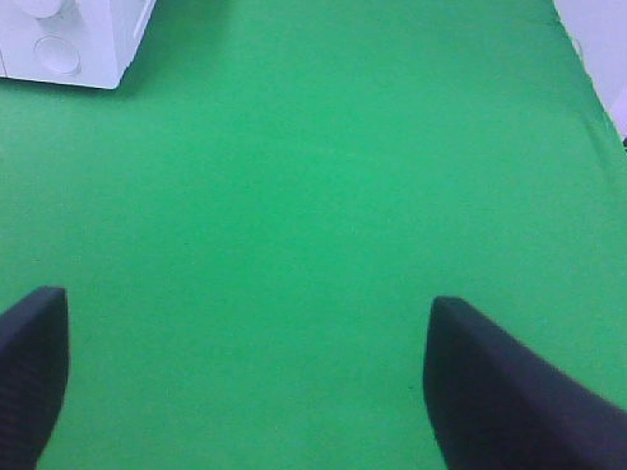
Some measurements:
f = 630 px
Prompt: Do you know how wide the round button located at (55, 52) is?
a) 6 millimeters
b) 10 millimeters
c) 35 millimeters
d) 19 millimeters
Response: c

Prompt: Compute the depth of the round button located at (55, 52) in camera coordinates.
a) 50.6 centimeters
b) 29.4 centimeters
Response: a

